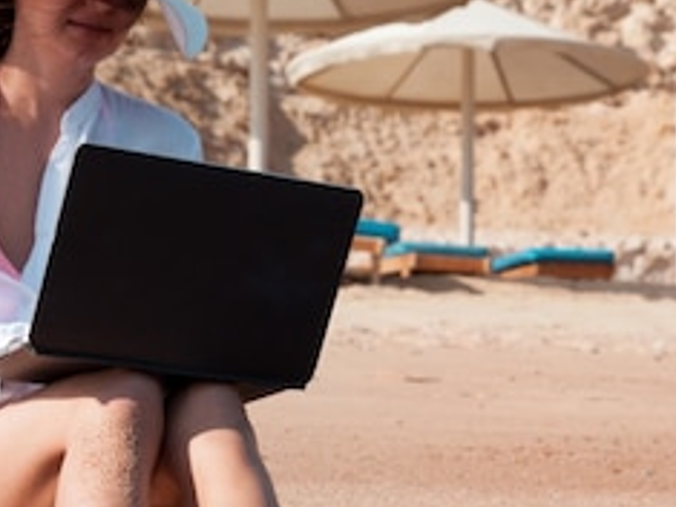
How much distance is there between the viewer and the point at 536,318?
10.4 meters

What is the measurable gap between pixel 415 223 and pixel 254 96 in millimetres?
10724

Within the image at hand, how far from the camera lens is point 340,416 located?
606 cm

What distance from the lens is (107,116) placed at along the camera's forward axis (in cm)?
302

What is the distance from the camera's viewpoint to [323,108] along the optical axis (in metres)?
25.3

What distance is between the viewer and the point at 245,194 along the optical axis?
2.66m

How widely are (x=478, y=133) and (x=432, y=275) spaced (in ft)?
39.1

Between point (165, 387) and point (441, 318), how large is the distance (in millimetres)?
7488

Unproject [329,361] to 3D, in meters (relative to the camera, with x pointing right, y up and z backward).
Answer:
(-0.04, -0.45, -8.18)

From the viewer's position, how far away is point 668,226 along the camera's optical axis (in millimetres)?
22999

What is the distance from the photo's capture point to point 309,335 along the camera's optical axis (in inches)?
109

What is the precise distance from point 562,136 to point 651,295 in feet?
42.4

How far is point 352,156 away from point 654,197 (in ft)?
12.6

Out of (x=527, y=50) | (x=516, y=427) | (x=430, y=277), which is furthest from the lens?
(x=527, y=50)

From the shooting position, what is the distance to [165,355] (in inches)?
106

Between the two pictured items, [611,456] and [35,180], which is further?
[611,456]

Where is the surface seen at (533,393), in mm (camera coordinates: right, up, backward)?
(728, -520, -7221)

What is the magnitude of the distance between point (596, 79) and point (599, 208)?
22.3ft

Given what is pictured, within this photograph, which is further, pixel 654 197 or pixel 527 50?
pixel 654 197

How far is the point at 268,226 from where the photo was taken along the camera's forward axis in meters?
2.69

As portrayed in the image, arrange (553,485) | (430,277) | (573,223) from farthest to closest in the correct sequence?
(573,223) > (430,277) > (553,485)

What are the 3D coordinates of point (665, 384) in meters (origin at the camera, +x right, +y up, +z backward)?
(1.31, -0.52, -7.74)

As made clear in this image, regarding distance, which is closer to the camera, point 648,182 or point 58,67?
point 58,67
